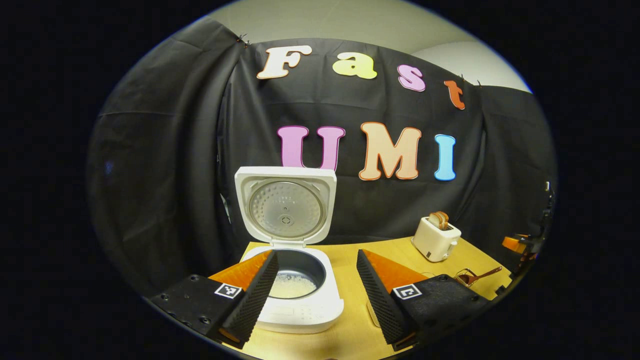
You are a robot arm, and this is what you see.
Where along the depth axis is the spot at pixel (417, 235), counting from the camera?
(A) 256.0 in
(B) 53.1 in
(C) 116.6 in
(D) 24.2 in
(D)
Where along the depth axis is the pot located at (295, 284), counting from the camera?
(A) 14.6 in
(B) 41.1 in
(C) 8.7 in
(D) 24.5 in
(A)
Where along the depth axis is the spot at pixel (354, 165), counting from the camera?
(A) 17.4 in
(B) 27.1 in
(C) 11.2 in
(B)
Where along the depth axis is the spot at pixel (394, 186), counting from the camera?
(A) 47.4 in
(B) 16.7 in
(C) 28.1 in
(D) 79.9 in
(C)
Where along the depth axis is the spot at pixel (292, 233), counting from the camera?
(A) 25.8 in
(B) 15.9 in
(B)
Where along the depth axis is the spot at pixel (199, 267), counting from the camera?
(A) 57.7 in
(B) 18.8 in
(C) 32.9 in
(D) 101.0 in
(B)
